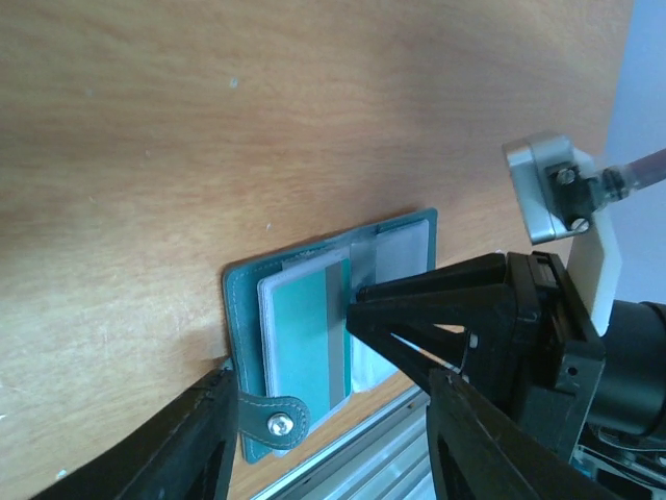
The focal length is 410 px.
what depth is the spot at pixel [161, 121] at
Reply in plain English.
=> Its depth is about 14.1 centimetres.
i need the depth for the spot at pixel [611, 135]
Reply in plain English.
=> 62.9 centimetres.
Can you tell if the spot at pixel [527, 284] is closer to the camera than the spot at pixel [480, 240]? (Y/N)
=> Y
How do the spot at pixel [372, 58] and the spot at pixel [49, 68] compare, which is closer to the camera? Reply in plain English.
=> The spot at pixel [49, 68].
